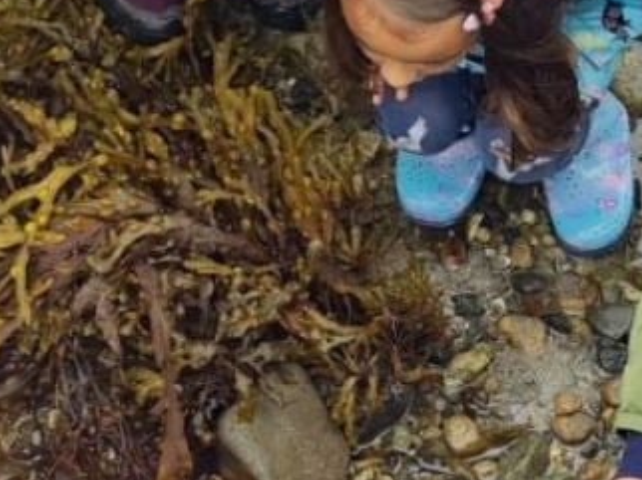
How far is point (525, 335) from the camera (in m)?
2.84
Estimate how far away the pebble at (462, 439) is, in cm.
274.2
